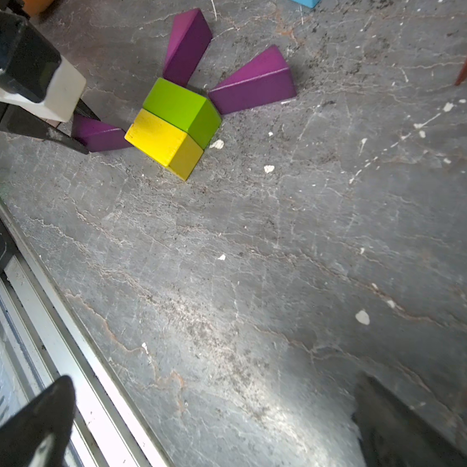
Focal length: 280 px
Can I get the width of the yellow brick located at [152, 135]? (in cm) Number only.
2.9
